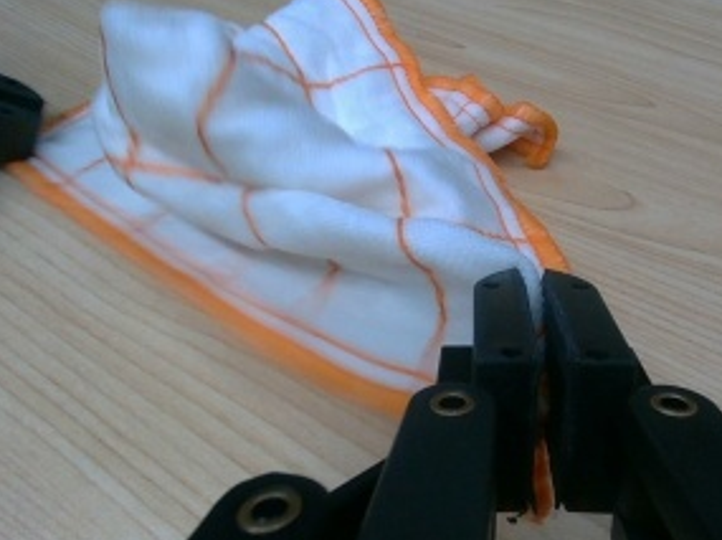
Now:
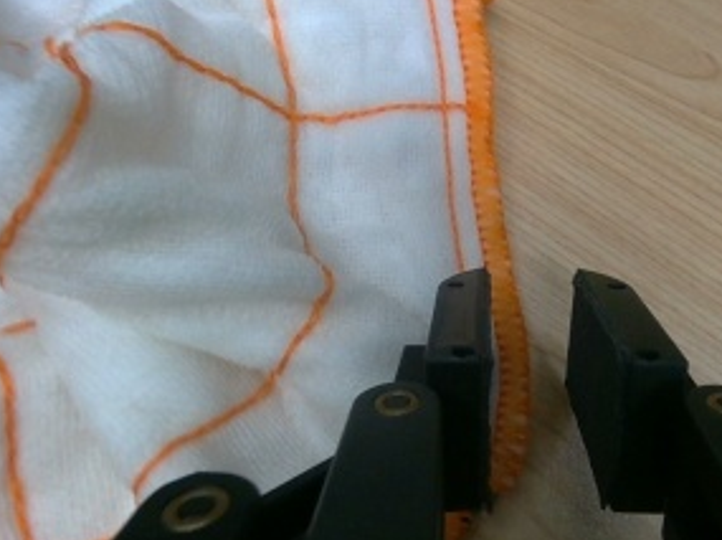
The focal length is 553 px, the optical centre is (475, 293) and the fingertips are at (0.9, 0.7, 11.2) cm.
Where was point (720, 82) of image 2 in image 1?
[636, 210]
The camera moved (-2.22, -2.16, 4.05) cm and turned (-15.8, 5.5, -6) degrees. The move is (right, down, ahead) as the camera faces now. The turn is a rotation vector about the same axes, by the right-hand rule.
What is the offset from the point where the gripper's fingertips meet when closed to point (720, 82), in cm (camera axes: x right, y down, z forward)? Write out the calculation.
Match in image 1: (636, 210)
Lens distortion: small
With the camera's turn undone = (636, 210) rotated by (15.8, -5.5, 6) degrees = (606, 64)
Parallax in x = 606 − 720 = -114 px
Pixels from centre = 606 − 475 = 131 px
Depth = (focal length × move right − pixels from centre × move ahead) / parallax = (553 × (-2.22) − 131 × 4.05) / (-114) = (-1227.66 − 530.55) / (-114) = -1758.21 / (-114) = 15.4 cm
Right of the camera = (x − centre x) × depth / focal length = (720 − 475) × 15.4 / 553 = 6.8 cm
Down from the camera = (y − centre y) × depth / focal length = (82 − 293) × 15.4 / 553 = -5.9 cm
Offset = (right, down, depth) − fingertips = (6.8, -5.9, 15.4) − (0.9, 0.7, 11.2) = (5.9, -6.6, 4.2) cm
Between the fingers? no
